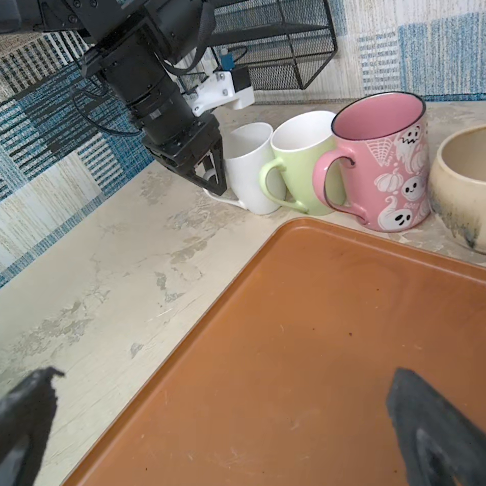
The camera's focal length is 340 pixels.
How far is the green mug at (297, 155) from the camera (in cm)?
40.9
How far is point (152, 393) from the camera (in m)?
0.339
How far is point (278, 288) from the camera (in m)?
0.375
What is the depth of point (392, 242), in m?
0.354
